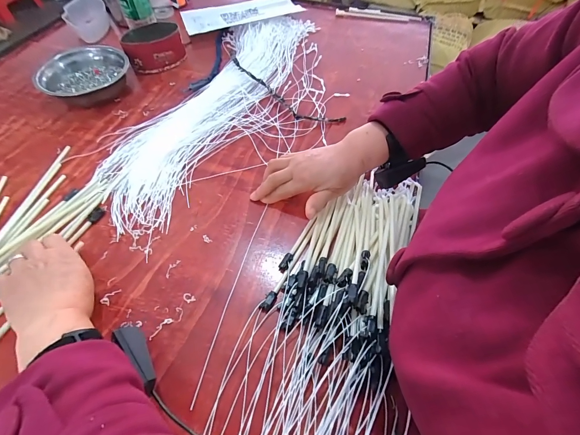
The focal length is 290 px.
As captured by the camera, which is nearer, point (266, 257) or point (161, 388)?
point (161, 388)

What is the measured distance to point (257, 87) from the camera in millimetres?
581

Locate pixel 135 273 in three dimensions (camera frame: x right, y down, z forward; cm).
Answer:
(-20.0, 7.3, 37.4)

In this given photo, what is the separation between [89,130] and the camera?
52.6cm

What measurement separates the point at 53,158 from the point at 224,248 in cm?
34.0

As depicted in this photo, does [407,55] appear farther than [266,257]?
Yes

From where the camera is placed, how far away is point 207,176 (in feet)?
1.520

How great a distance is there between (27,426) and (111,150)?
1.396ft

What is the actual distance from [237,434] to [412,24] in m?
0.946

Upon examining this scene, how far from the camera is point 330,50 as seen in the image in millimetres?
683

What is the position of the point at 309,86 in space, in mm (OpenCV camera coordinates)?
(41, -270, 595)

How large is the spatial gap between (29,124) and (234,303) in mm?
518

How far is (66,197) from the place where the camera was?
436mm

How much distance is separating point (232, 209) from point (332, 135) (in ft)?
0.783

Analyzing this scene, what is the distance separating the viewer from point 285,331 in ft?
1.084

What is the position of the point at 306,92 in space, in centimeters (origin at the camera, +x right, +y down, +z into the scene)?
(3.3, -25.4, 58.6)

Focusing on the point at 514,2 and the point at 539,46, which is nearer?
the point at 539,46

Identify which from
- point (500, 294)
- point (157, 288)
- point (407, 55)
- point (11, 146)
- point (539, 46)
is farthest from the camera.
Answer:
point (407, 55)

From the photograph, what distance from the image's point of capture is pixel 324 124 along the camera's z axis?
53.3 centimetres

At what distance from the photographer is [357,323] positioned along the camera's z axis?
11.90 inches

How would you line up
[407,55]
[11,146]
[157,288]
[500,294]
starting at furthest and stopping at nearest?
1. [407,55]
2. [11,146]
3. [157,288]
4. [500,294]

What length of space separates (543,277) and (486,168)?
0.366 feet

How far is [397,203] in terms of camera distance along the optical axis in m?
0.416
